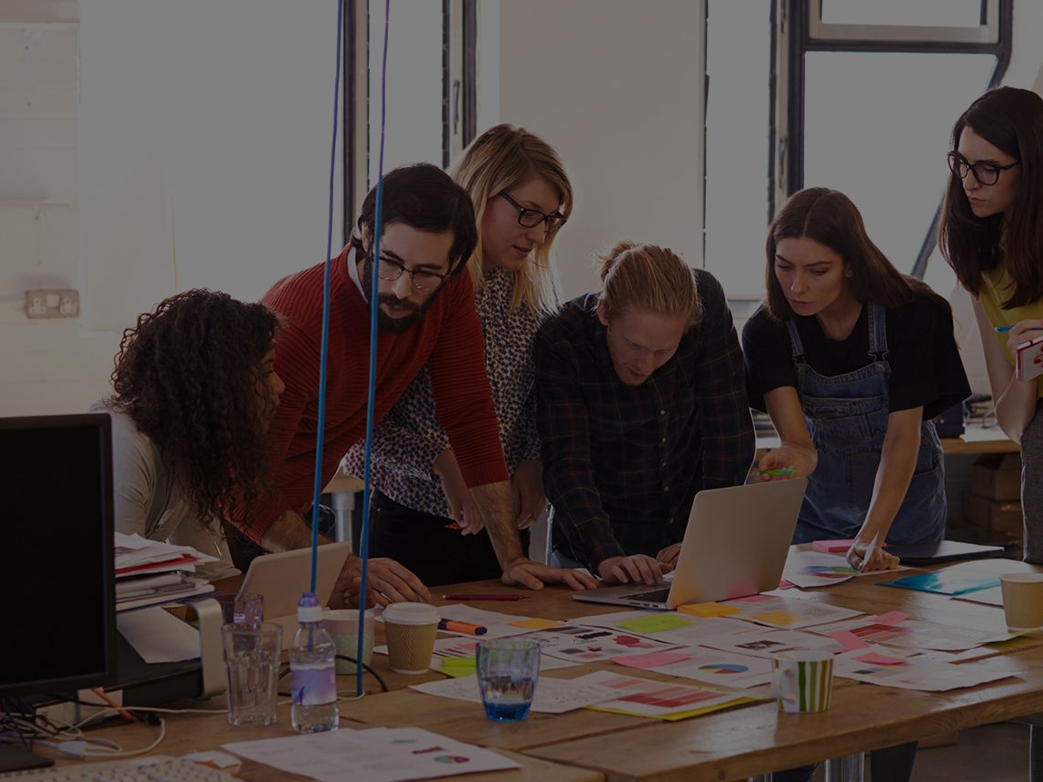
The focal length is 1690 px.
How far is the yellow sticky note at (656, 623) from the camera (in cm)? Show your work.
Edges: (617, 621), (694, 624)
Actual span ≈ 11.0 cm
Apparent span = √((694 - 617)² + (624 - 621)²) = 77 px
Distance from the camera = focal length · actual span / apparent span = 1690 · 11.0 / 77 = 241.4 cm
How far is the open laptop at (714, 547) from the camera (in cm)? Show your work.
Edges: (576, 595), (786, 560)
Actual span ≈ 32.3 cm
Apparent span = √((786 - 576)² + (595 - 560)²) = 213 px
Distance from the camera = focal length · actual span / apparent span = 1690 · 32.3 / 213 = 256.3 cm
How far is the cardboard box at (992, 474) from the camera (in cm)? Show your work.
Edges: (969, 477), (1021, 477)
Actual span ≈ 15.6 cm
Apparent span = 1021 - 969 = 52 px
Distance from the camera = focal length · actual span / apparent span = 1690 · 15.6 / 52 = 507.0 cm
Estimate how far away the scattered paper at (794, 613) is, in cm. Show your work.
Edges: (749, 609), (861, 614)
Actual span ≈ 16.7 cm
Apparent span = √((861 - 749)² + (614 - 609)²) = 112 px
Distance from the camera = focal length · actual span / apparent span = 1690 · 16.7 / 112 = 252.0 cm
